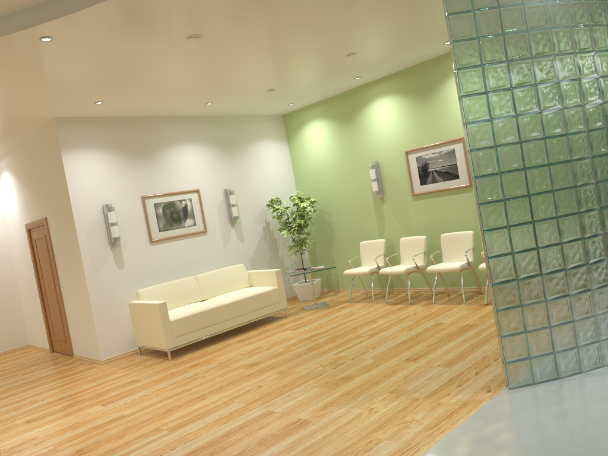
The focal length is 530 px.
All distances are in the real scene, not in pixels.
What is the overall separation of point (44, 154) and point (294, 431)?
18.5ft

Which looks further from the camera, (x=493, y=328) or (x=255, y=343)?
(x=255, y=343)

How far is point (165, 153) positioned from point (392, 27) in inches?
157

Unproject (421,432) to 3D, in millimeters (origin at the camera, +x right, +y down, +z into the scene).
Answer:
(783, 1358, 3497)

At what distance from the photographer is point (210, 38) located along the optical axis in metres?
5.03

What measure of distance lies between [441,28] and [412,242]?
3120 mm

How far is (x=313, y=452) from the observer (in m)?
3.48

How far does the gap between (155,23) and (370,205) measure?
16.4ft

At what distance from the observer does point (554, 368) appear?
13.0 feet

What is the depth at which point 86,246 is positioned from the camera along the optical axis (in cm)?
710

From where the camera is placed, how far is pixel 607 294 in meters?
4.06

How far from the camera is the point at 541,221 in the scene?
392cm

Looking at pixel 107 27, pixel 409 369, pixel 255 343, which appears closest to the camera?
pixel 107 27

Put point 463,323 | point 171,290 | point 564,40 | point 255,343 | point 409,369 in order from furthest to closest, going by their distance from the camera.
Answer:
point 171,290 → point 255,343 → point 463,323 → point 409,369 → point 564,40

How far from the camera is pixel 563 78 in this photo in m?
3.96

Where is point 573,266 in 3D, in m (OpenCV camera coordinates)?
(2.03, 0.29, 3.97)

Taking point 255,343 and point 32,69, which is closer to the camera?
point 32,69

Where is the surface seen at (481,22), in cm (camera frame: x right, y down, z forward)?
(130, -150, 383)

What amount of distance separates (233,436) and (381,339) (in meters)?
2.37

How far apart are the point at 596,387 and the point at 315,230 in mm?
6298

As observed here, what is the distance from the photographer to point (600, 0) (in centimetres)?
411

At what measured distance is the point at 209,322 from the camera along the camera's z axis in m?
7.07

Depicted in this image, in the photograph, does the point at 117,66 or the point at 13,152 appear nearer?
the point at 117,66
